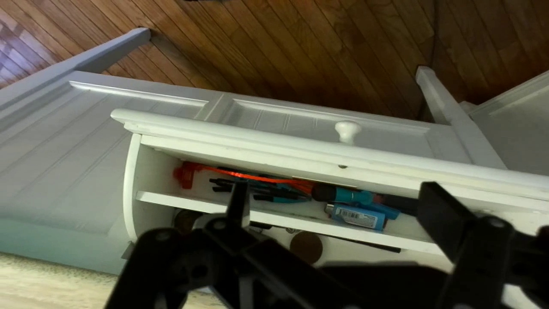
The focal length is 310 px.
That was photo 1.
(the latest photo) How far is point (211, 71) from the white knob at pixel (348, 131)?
About 0.989 m
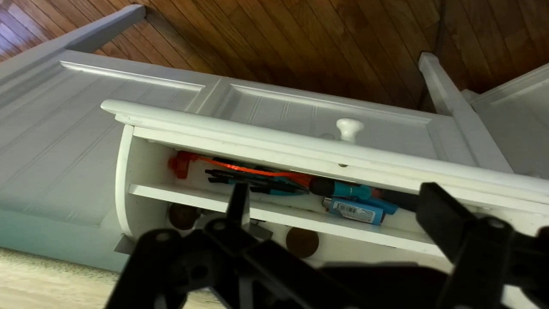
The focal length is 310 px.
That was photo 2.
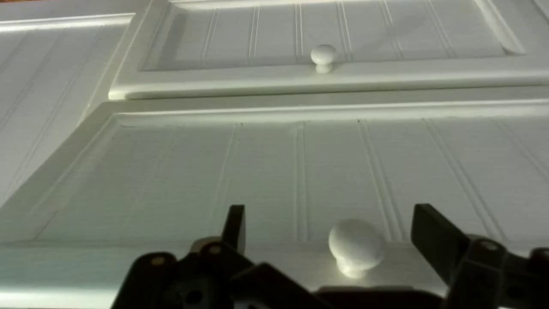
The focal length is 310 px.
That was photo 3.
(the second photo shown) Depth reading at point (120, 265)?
About 0.338 m
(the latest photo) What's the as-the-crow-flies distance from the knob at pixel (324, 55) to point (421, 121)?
About 0.112 m
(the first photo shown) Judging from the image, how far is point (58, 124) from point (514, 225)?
About 0.743 m
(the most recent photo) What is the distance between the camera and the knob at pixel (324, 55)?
About 0.312 m
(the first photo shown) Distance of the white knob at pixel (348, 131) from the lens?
About 0.338 m
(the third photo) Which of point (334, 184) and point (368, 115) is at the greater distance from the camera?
Point (368, 115)
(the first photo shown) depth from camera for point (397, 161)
About 0.319 m
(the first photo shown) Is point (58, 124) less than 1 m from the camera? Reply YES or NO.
YES
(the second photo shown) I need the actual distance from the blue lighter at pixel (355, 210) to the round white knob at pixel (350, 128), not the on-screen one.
About 0.168 m
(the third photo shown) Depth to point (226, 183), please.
About 0.260 m
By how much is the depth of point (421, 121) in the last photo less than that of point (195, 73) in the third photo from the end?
0.940 m
